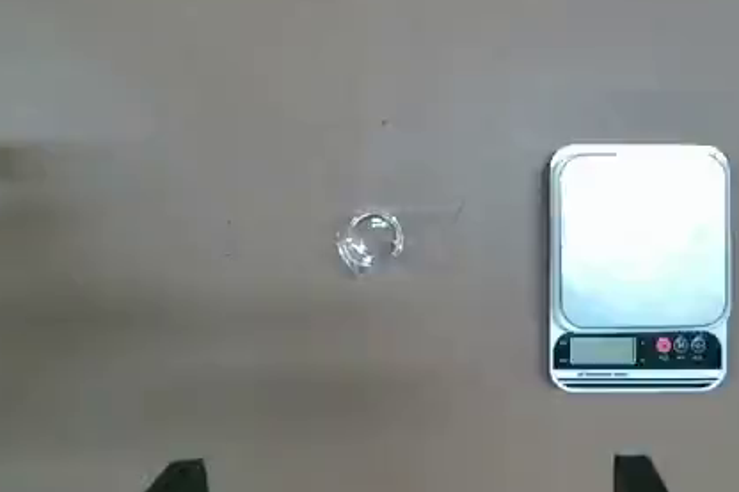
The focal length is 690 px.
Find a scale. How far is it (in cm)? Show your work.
Pixel: (636, 212)
Opposite edges: (640, 144), (640, 391)
Span in pixels = 391 − 144 = 247 px
Physical span ≈ 20.2 cm
Depth = focal length × physical span ÷ span in pixels = 690 × 20.2 ÷ 247 = 56.4 cm
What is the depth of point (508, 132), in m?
0.578
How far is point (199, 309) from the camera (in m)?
0.578
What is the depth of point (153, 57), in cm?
57.3
